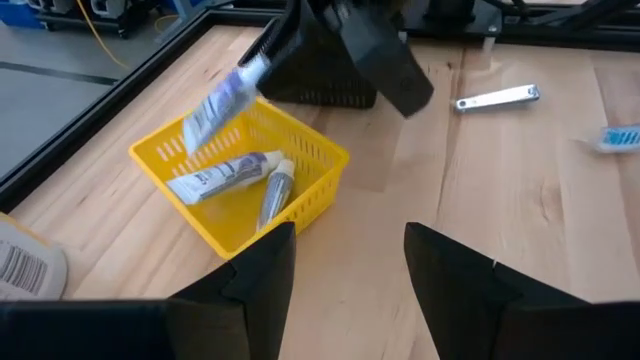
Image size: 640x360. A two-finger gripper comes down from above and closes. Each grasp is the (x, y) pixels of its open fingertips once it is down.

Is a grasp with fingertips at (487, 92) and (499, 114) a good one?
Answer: Yes

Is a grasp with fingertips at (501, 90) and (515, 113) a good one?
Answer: Yes

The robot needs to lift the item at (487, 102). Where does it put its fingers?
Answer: [[490, 88], [508, 117]]

